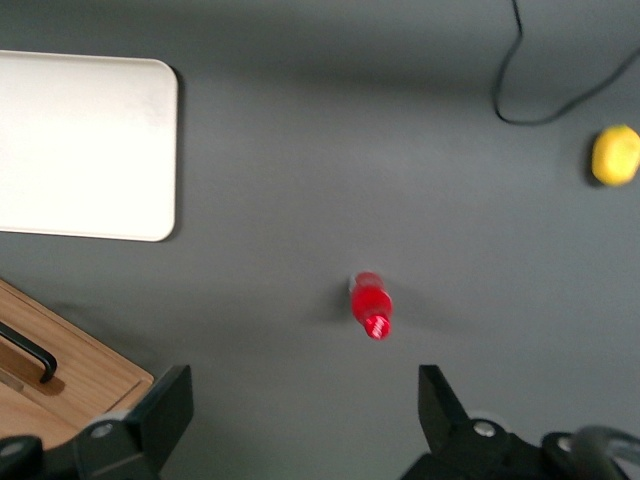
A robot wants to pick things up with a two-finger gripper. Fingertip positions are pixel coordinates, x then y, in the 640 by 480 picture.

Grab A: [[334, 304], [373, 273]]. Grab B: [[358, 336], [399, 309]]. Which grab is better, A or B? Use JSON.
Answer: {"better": "B", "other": "misses"}

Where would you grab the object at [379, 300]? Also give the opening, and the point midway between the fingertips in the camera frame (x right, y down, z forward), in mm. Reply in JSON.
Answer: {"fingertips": [[350, 339], [397, 295]], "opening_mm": 74, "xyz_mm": [56, 89, 443]}

